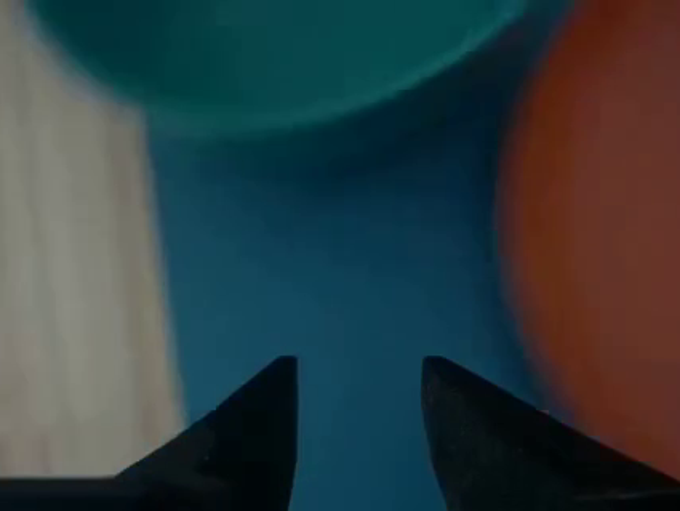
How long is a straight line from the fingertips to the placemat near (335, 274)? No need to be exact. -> 7 cm
